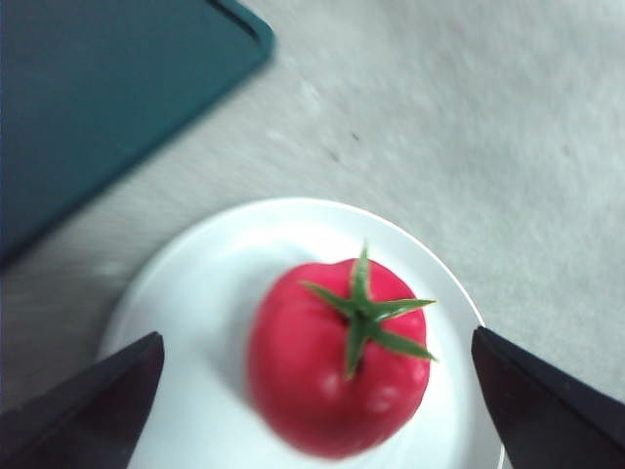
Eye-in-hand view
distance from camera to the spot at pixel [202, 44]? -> Approx. 30.0cm
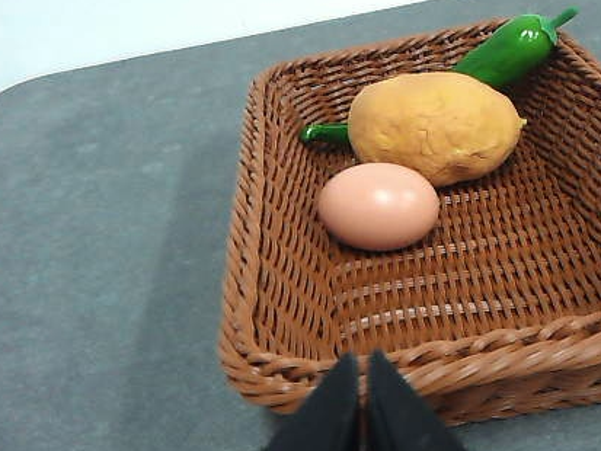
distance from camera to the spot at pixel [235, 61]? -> Approx. 65.6cm
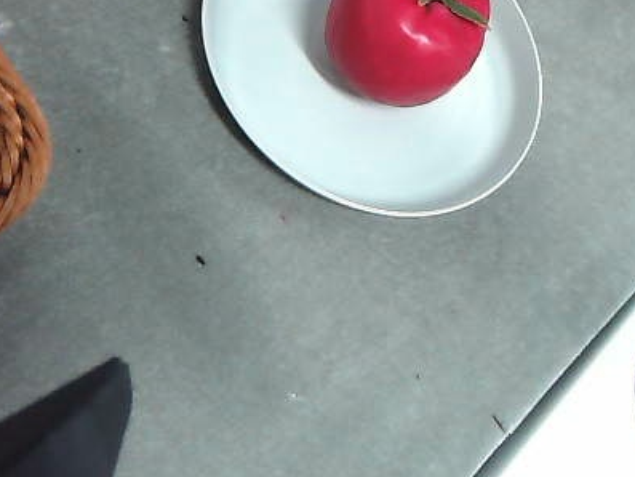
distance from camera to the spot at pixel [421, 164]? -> Approx. 37.4cm
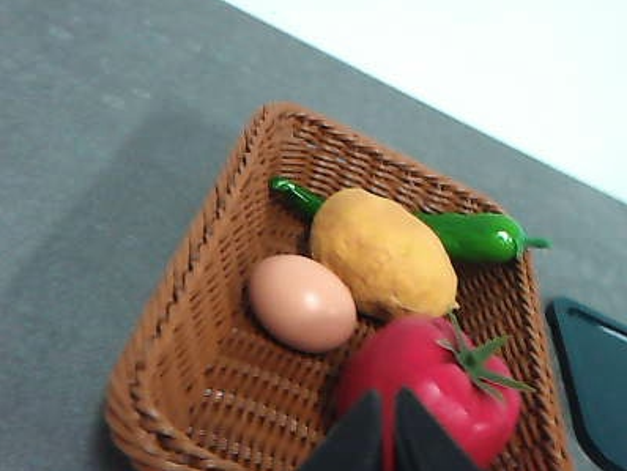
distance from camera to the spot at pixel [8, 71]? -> Approx. 47.3cm
